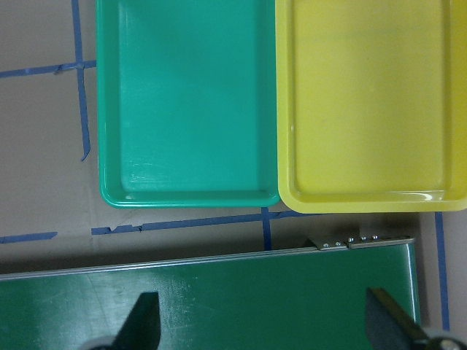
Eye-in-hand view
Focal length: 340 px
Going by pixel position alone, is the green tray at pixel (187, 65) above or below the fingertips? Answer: Above
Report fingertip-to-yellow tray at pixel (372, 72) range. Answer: Approx. 40.1 centimetres
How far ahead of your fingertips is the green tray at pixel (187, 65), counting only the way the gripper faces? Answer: Approx. 33.3 centimetres
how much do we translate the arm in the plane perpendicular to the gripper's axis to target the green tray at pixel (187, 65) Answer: Left by 8.0 centimetres / up by 17.4 centimetres
